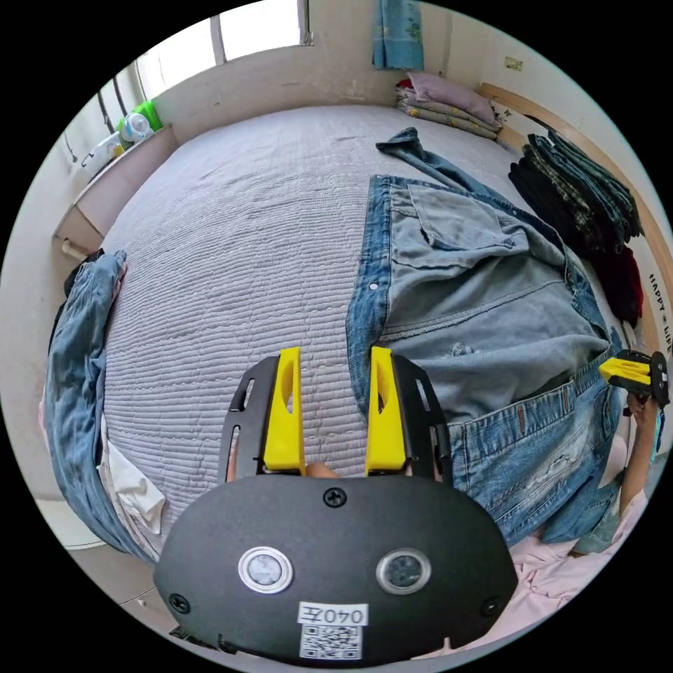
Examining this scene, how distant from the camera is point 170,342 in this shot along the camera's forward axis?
222 mm

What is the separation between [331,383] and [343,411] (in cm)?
3.2

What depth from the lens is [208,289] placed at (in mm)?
249

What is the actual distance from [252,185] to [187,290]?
0.302 m

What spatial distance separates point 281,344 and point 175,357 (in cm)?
16.1

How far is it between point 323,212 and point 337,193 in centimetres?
7.1

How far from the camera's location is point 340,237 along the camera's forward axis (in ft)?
0.904

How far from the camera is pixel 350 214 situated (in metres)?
0.296

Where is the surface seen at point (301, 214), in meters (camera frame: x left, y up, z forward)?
(0.067, 0.221, 0.294)

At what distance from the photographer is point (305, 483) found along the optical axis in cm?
4.9

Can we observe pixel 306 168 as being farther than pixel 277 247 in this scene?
Yes

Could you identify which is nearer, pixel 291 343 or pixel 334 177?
pixel 291 343

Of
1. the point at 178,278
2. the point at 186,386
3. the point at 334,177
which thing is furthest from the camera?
the point at 334,177

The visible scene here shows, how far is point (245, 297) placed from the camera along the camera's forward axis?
24.3 cm

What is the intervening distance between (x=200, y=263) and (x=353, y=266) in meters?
0.256

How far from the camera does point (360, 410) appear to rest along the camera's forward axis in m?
0.186

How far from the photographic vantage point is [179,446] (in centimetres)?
17.4

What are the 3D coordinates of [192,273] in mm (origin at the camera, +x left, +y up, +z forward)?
(246, 114, 260)

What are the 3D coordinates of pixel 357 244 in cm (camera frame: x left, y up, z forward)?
(-2.5, 14.5, 27.0)

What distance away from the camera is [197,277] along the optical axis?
0.845 feet

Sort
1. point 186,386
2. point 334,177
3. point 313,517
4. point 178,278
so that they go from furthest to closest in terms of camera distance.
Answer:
point 334,177
point 178,278
point 186,386
point 313,517

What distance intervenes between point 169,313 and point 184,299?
0.033 meters

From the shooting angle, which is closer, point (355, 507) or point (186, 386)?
point (355, 507)
